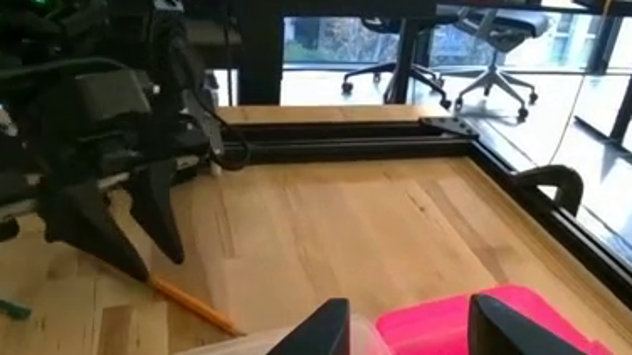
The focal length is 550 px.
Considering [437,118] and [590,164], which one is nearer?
[437,118]

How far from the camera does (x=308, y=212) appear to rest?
531 mm

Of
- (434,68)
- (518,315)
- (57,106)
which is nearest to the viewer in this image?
(518,315)

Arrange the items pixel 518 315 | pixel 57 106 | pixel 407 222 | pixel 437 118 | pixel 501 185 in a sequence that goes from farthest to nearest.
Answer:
pixel 437 118
pixel 501 185
pixel 407 222
pixel 57 106
pixel 518 315

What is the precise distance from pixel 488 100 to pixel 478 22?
1.797ft

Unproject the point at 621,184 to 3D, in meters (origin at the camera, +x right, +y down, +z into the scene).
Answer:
(1.626, 0.033, 2.794)

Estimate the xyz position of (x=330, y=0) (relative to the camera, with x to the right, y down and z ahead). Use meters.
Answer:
(0.027, -0.296, 0.953)

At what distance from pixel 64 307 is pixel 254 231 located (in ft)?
0.547

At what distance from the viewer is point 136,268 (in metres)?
0.396

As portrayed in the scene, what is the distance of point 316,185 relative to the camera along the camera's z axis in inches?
22.94

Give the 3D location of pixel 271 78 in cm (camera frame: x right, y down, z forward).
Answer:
(-7.4, -16.9, 97.0)

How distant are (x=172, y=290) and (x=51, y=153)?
123 mm

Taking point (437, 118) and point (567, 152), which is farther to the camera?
point (567, 152)

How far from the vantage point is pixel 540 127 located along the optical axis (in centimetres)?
340.0

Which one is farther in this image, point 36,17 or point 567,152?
point 567,152

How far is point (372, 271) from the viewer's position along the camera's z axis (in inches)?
17.74

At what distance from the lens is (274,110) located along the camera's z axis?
75.3cm

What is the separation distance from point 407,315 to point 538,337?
0.950 feet

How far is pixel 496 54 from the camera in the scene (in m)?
3.533

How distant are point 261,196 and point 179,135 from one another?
0.125m

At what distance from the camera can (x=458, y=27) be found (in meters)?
3.506

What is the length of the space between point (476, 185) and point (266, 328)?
13.14 inches

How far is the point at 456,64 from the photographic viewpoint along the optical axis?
382.8 cm
